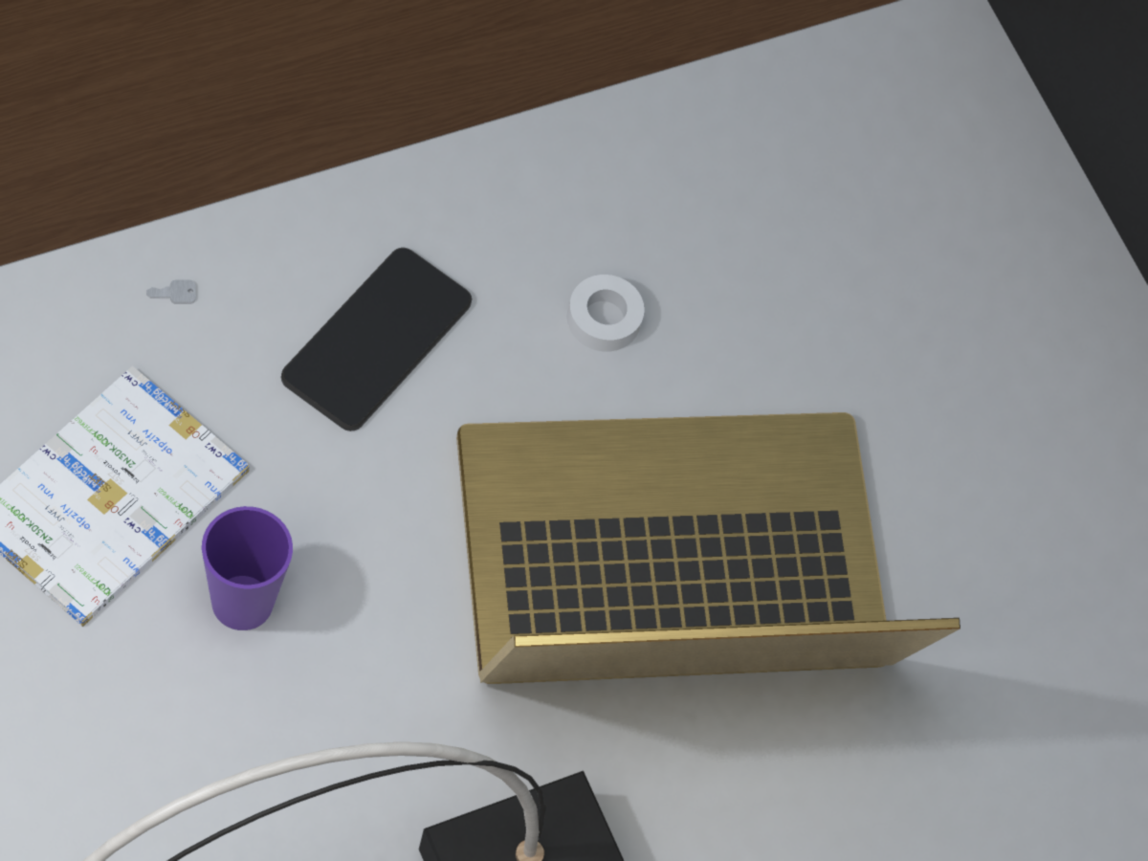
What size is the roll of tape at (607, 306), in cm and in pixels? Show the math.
Actual size ≈ 6.2 cm
Edges: (594, 349), (616, 277)
Apparent size = √((616 − 594)² + (349 − 277)²) = 75 px
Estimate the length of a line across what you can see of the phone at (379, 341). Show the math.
Actual size ≈ 7.6 cm
Edges: (341, 307), (411, 370)
Apparent size = √((411 − 341)² + (370 − 307)²) = 94 px
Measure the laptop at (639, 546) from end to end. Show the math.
Actual size ≈ 31.3 cm
Edges: (467, 554), (872, 536)
Apparent size = √((872 − 467)² + (554 − 536)²) = 405 px
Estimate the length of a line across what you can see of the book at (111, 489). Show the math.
Actual size ≈ 17.9 cm
Edges: (22, 573), (190, 416)
Apparent size = √((190 − 22)² + (573 − 416)²) = 230 px
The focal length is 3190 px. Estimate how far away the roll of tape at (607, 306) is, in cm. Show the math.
Distance from the camera = focal length × actual size ÷ apparent size = 3190 × 6.2 ÷ 75 = 263.7 cm
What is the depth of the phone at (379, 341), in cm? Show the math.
Distance from the camera = focal length × actual size ÷ apparent size = 3190 × 7.6 ÷ 94 = 257.9 cm
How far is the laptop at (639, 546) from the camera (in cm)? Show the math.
Distance from the camera = focal length × actual size ÷ apparent size = 3190 × 31.3 ÷ 405 = 246.5 cm
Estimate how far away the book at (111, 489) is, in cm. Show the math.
Distance from the camera = focal length × actual size ÷ apparent size = 3190 × 17.9 ÷ 230 = 248.3 cm
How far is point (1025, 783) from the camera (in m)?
2.39
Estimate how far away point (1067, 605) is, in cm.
246.0
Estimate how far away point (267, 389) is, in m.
2.46
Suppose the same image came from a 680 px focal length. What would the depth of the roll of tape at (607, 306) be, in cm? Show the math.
Distance from the camera = focal length × actual size ÷ apparent size = 680 × 6.2 ÷ 75 = 56.2 cm
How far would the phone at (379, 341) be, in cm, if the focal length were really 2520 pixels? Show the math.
Distance from the camera = focal length × actual size ÷ apparent size = 2520 × 7.6 ÷ 94 = 203.7 cm
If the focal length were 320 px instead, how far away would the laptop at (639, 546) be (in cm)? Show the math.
Distance from the camera = focal length × actual size ÷ apparent size = 320 × 31.3 ÷ 405 = 24.7 cm
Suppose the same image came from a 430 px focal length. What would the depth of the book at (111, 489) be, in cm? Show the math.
Distance from the camera = focal length × actual size ÷ apparent size = 430 × 17.9 ÷ 230 = 33.5 cm
